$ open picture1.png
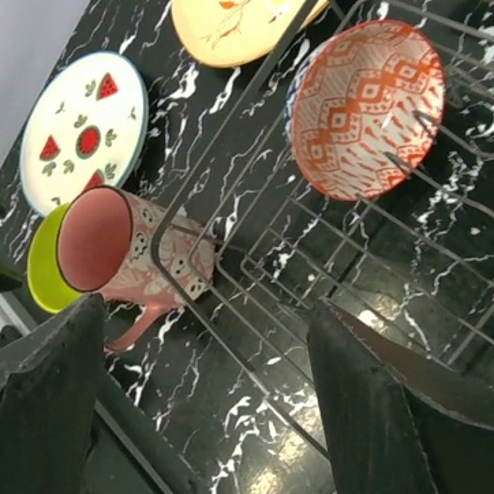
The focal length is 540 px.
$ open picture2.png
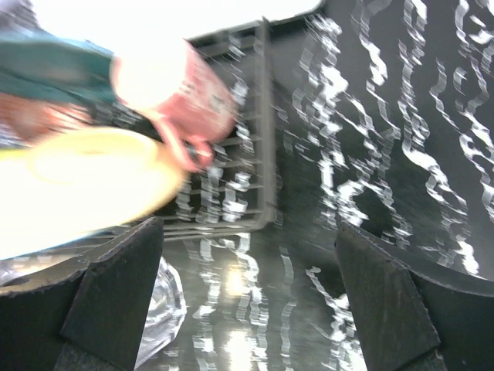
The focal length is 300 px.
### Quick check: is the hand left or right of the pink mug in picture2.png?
Right

